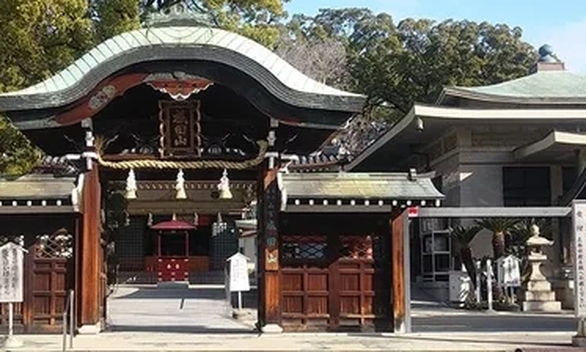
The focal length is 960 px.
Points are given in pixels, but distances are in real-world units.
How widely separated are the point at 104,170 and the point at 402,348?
687 centimetres

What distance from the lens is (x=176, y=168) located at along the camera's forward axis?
18.5 m

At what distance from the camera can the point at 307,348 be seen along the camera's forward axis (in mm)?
15774

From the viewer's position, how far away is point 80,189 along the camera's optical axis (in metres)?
18.0

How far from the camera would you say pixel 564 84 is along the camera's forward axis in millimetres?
33712

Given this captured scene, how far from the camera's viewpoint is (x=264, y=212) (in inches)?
724

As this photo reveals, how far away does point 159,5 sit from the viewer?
27.8 metres

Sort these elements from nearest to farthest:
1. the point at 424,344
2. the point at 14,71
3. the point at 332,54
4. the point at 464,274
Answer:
1. the point at 424,344
2. the point at 14,71
3. the point at 464,274
4. the point at 332,54

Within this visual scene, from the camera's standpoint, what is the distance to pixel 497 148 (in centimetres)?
3129

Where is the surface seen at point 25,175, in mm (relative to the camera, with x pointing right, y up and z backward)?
(-5265, 13, -18528)

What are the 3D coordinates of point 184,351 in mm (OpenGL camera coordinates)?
(-1737, -2803, -15247)

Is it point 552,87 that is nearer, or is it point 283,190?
point 283,190

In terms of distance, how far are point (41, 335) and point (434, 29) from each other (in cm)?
3122

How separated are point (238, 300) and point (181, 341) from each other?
1039 cm

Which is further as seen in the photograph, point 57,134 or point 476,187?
point 476,187

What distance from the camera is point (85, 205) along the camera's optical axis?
18040 mm

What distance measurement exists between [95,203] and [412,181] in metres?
6.14

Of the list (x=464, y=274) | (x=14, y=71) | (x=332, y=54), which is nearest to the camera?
(x=14, y=71)

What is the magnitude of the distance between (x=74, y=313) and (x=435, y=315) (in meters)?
11.0

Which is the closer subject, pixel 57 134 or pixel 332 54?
pixel 57 134

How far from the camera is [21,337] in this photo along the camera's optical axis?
57.4 ft

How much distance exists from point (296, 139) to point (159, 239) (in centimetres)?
2725

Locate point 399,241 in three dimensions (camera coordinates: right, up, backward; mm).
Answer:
(2048, -1257, -18683)
